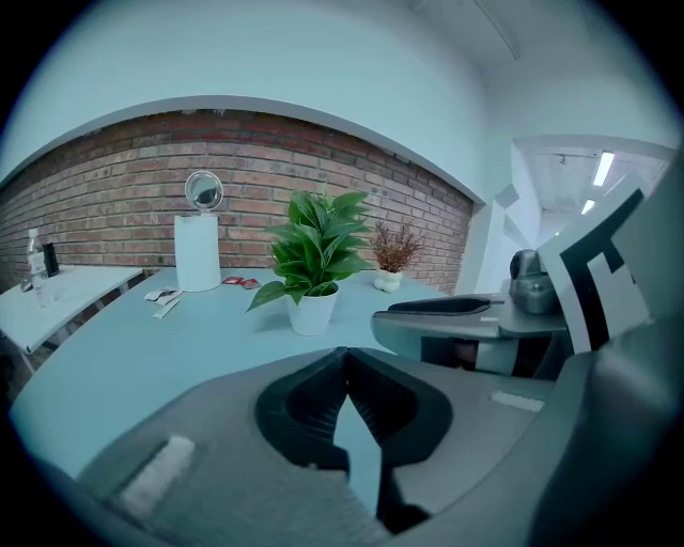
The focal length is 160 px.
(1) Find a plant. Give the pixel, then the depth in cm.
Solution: (314, 241), 21.7 cm
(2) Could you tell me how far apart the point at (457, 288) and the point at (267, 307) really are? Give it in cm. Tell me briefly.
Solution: The point at (457, 288) and the point at (267, 307) sit about 163.0 cm from each other.
